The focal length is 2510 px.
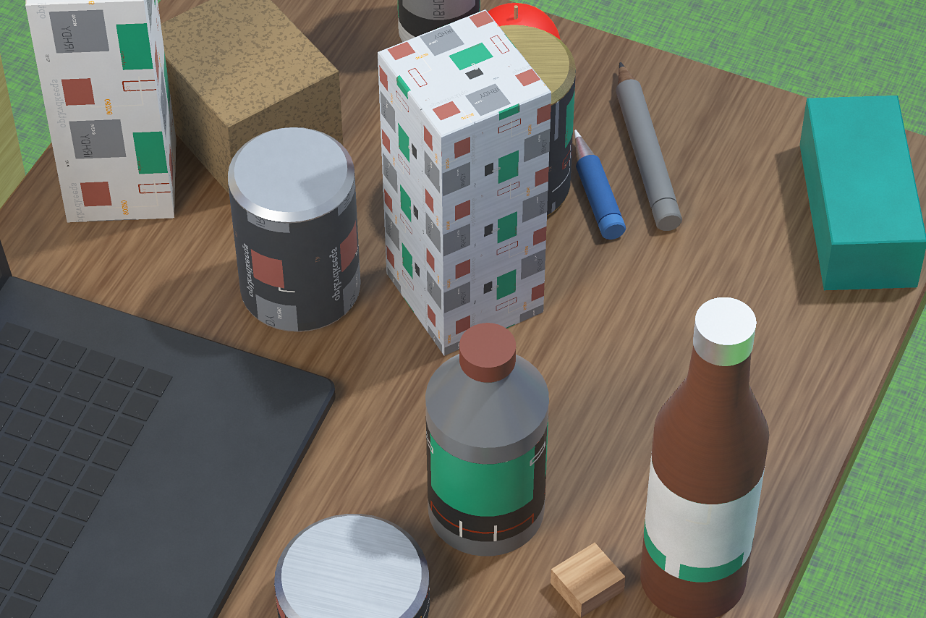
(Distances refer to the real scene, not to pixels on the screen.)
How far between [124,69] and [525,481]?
1.134 ft

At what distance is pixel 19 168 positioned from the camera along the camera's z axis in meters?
2.135

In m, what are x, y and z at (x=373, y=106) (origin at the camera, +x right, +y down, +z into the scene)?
(-0.058, -0.133, 1.644)

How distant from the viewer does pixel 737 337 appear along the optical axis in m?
1.230

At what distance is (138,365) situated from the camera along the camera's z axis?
1494 mm

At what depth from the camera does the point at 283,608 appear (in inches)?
53.81

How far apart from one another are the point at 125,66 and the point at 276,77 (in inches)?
4.72

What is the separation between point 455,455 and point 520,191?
0.170 metres

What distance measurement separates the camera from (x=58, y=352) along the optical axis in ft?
4.923

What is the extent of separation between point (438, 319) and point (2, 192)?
735 millimetres

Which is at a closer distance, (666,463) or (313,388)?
(666,463)

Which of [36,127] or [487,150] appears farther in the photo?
[36,127]

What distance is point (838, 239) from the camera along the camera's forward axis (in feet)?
4.961

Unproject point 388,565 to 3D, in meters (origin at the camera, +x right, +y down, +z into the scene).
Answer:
(-0.041, 0.141, 1.380)

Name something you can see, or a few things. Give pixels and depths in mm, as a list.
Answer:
- box (464, 177): 1398 mm
- marker (598, 191): 1576 mm

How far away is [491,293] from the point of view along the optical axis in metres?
1.492

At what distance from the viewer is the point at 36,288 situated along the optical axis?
1.533 meters
